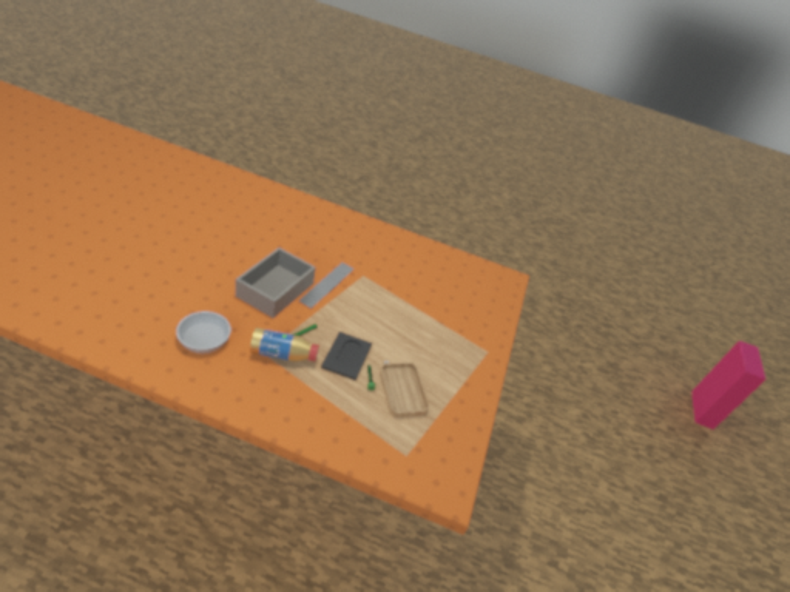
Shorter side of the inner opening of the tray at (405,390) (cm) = 6.3
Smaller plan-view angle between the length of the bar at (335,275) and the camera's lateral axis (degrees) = 61
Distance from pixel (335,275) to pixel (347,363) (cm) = 23.6
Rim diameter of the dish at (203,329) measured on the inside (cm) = 8.2
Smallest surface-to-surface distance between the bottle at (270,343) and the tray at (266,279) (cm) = 5.9
